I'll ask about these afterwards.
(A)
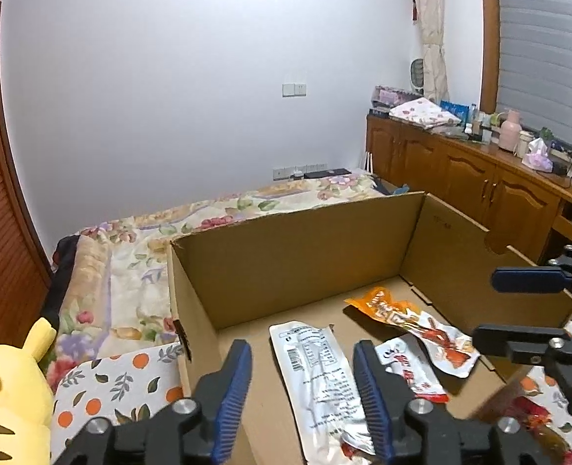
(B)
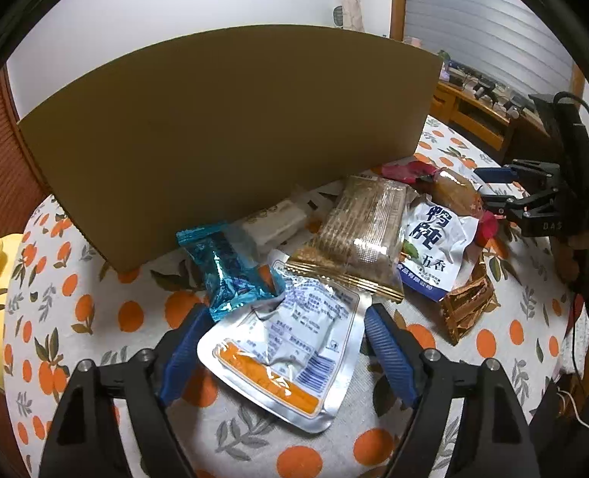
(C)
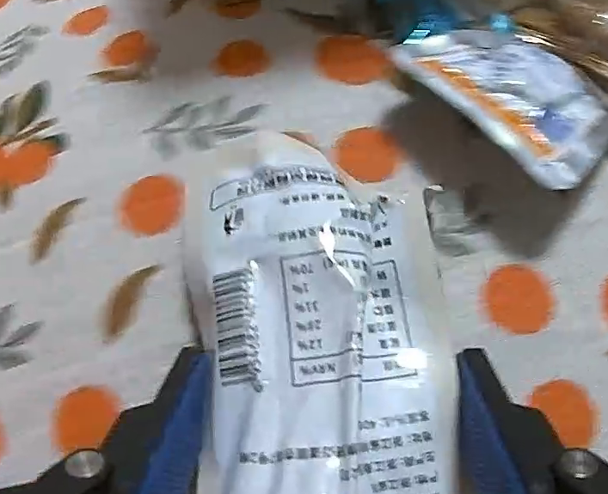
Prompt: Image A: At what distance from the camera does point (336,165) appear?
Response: 2298 mm

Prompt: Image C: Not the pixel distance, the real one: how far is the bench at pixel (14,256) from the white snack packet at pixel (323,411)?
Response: 105 mm

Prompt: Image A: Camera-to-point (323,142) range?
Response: 2164 mm

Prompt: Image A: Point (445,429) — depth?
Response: 55 mm

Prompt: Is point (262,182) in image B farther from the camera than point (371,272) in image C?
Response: yes

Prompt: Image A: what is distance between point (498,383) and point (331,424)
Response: 190 mm

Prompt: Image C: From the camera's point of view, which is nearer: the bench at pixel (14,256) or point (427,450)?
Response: point (427,450)

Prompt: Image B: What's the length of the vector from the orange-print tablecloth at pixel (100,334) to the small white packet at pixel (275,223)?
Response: 136 mm

